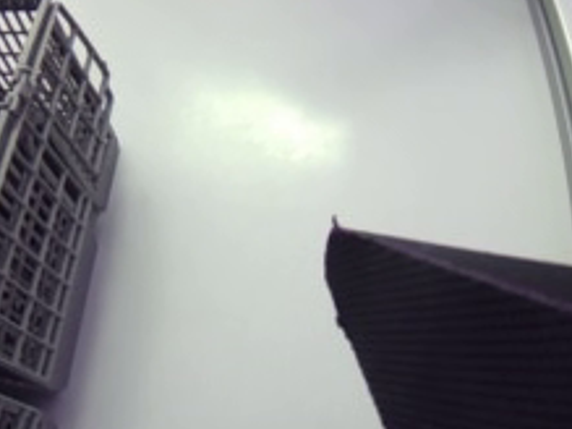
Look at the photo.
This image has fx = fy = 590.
dist the spot at (184, 396) to the spot at (56, 281)? (Unit: inches) Roughly is fine.
Answer: 3 inches
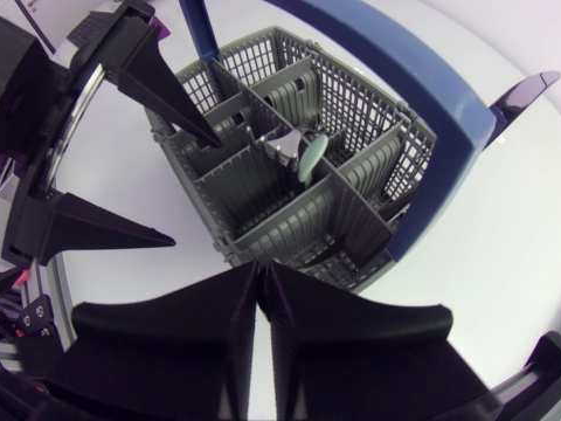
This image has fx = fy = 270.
dist the spot at (317, 92) to the spoon @ (312, 152)? (Unit: inches) Roughly is fine.
Answer: 5 inches
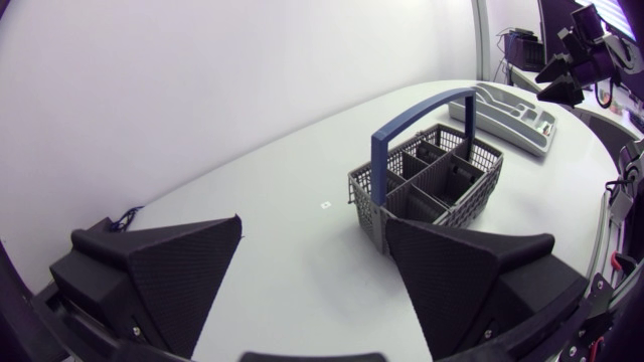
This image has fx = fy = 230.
dist the basket @ (428, 181) to the spot at (462, 206)? (Unit: inches) Roughly is fine.
Answer: 3 inches
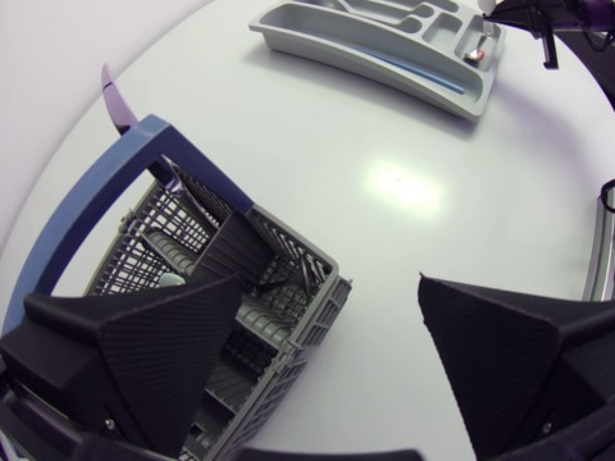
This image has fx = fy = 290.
dist the spot at (206, 68) to the grey basket @ (187, 211)? (Unit: inches) Roughly is fine.
Answer: 13 inches
